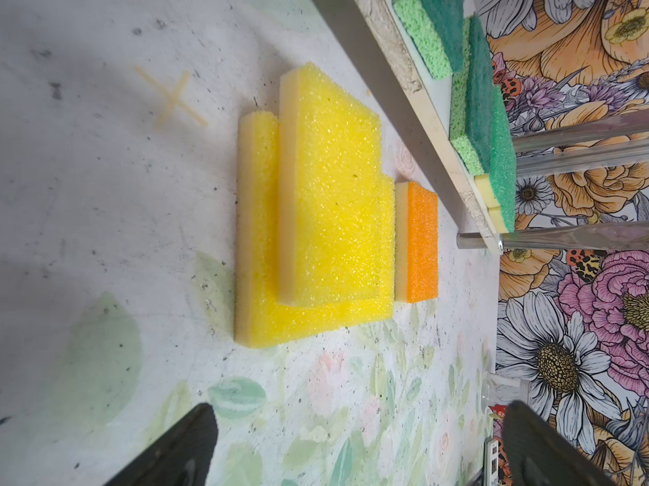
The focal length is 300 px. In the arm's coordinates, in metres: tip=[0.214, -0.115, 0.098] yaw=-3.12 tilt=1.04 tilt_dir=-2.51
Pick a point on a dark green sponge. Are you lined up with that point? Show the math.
Dark green sponge: at (432, 19)
Going straight down, the gripper lands at: (207, 369)
Gap right in the picture ≈ 0.086 m
Gap up in the picture ≈ 0.188 m
Picture right, in the arm's axes = (cos(yaw), sin(yaw)) = (cos(-3.12), sin(-3.12)) = (-1.000, -0.022)
Picture up, in the arm's axes = (-sin(yaw), cos(yaw)) = (0.022, -1.000)
Move = gap right × picture right + gap up × picture up = 0.086 × (-1.000, -0.022) + 0.188 × (0.022, -1.000) = (-0.082, -0.190) m
New position = tip + move = (0.214, -0.115) + (-0.082, -0.190) = (0.132, -0.305) m
Length of the move = √((-0.082)² + (-0.190)²) = 0.207 m
Lined up (within 0.02 m)? 0.207 ≥ 0.02, so no
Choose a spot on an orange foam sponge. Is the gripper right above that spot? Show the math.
Orange foam sponge: at (417, 236)
Going straight down, the gripper lands at: (207, 369)
Gap right in the picture ≈ 0.205 m
Gap up in the picture ≈ 0.080 m
Picture right, in the arm's axes = (cos(yaw), sin(yaw)) = (cos(-3.12), sin(-3.12)) = (-1.000, -0.022)
Picture up, in the arm's axes = (-sin(yaw), cos(yaw)) = (0.022, -1.000)
Move = gap right × picture right + gap up × picture up = 0.205 × (-1.000, -0.022) + 0.080 × (0.022, -1.000) = (-0.203, -0.085) m
New position = tip + move = (0.214, -0.115) + (-0.203, -0.085) = (0.011, -0.200) m
Length of the move = √((-0.203)² + (-0.085)²) = 0.220 m
Lined up (within 0.02 m)? 0.220 ≥ 0.02, so no
